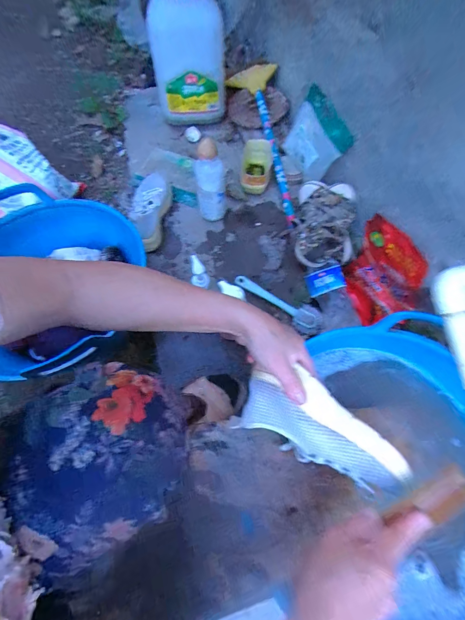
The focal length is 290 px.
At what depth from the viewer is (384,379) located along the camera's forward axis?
47.1cm

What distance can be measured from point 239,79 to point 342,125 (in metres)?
0.492

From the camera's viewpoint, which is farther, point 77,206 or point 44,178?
point 44,178

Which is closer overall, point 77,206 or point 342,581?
point 342,581

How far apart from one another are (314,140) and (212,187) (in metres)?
0.312

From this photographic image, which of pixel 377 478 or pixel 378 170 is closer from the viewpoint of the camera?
pixel 377 478

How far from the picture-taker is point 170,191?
77.6cm

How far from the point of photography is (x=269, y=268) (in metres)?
0.692

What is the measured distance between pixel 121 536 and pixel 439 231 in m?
0.596

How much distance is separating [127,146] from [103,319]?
95.2 cm

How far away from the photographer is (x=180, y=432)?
21.1 centimetres

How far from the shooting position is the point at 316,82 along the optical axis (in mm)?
768

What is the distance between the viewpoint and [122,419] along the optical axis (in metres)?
0.181

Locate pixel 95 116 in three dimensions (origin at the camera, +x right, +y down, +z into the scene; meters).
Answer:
(-0.486, -0.687, 1.021)

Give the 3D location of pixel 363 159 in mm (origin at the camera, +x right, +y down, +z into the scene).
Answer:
(293, -337, 645)

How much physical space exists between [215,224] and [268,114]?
433 millimetres

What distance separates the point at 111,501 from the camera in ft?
0.574

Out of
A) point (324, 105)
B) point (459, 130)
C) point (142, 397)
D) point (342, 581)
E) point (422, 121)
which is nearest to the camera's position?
point (142, 397)

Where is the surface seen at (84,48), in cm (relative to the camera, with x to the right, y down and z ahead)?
(-65.4, -115.8, 127.7)

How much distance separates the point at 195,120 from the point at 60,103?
642 millimetres

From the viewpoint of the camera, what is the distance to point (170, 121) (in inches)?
35.74

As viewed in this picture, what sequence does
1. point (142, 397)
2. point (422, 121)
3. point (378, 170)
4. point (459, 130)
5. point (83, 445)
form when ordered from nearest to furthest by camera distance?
1. point (83, 445)
2. point (142, 397)
3. point (459, 130)
4. point (422, 121)
5. point (378, 170)

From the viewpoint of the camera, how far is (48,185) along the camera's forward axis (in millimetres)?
765
